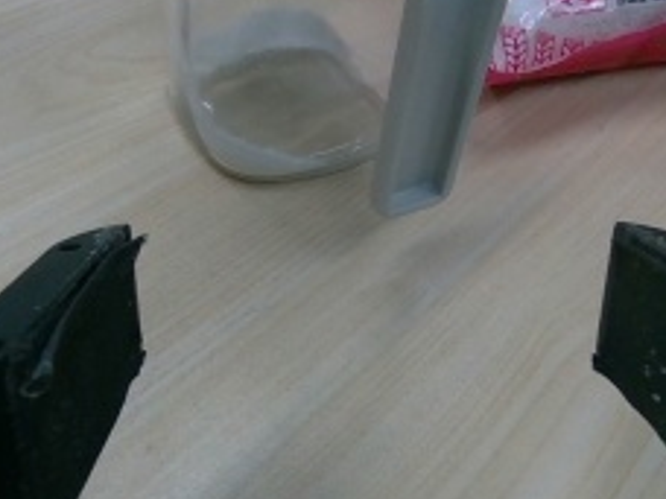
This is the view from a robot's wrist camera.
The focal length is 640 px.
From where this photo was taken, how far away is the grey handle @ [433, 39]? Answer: 13.2 cm
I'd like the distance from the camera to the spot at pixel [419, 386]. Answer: 15.9 cm
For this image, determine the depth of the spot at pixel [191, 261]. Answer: 17.3 cm
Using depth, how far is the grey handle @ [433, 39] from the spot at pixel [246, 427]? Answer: 9.5 cm
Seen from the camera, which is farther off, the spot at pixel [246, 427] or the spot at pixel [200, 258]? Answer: The spot at pixel [200, 258]
